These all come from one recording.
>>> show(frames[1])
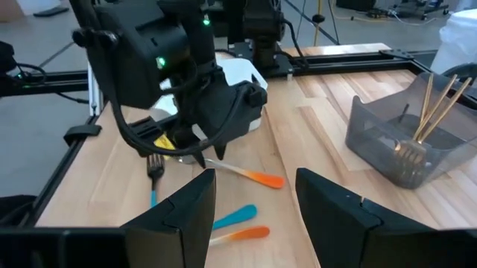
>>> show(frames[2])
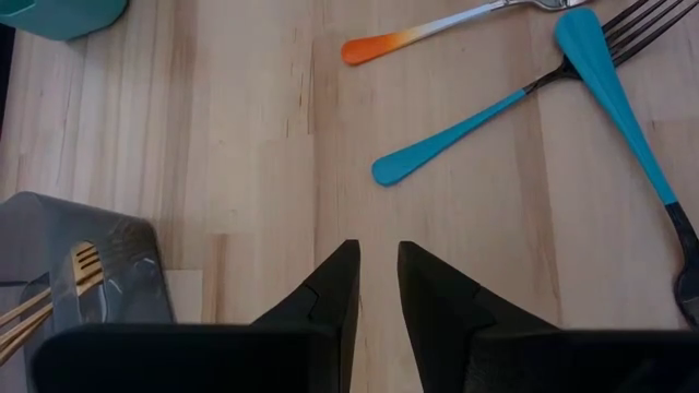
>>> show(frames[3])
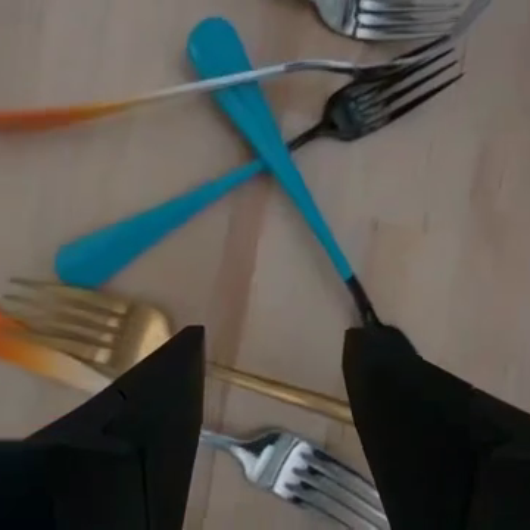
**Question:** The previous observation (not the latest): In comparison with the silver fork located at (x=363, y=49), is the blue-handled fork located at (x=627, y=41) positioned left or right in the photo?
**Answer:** right

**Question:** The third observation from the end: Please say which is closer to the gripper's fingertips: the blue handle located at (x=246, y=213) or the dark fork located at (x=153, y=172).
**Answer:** blue handle

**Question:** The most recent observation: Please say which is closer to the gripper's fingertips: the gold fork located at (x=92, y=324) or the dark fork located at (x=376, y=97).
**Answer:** gold fork

